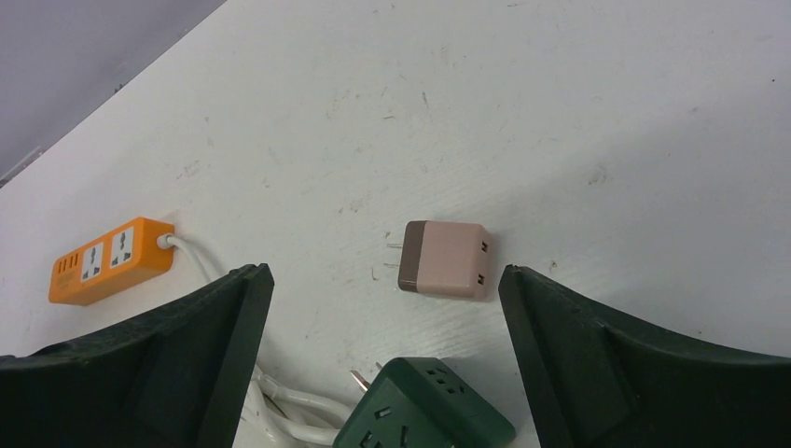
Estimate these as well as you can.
Query: Taking the top-left corner as the origin, which would have the minimum y pixel coordinate, the dark green adapter at (419, 411) or the small pink-brown adapter at (443, 266)?
Result: the small pink-brown adapter
Query: Calling sorted(objects, key=lambda o: o.y) on pixel coordinates with y pointing down, which is last, the small pink-brown adapter at (443, 266) or the dark green adapter at (419, 411)?
Result: the dark green adapter
